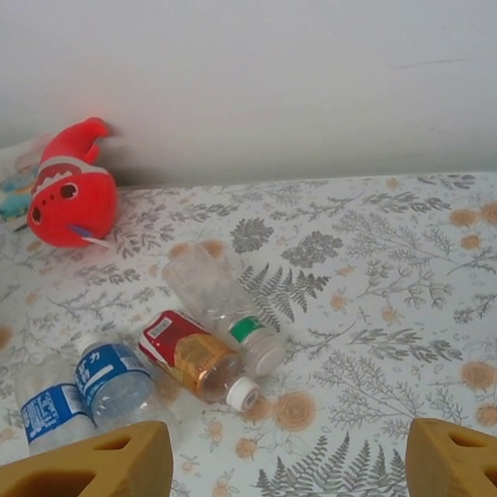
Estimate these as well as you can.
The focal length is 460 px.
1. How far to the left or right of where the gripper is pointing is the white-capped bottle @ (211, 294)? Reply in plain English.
Compared with the fingertips, the white-capped bottle @ (211, 294) sits off to the side by 8.1 centimetres to the left.
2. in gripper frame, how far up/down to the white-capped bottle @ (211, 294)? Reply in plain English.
The gripper's vertical error to the white-capped bottle @ (211, 294), expressed in its own frame, is 16.2 centimetres down.
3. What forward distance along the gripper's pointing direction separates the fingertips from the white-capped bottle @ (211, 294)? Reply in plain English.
The axial distance from the jaws to the white-capped bottle @ (211, 294) is 36.2 centimetres.
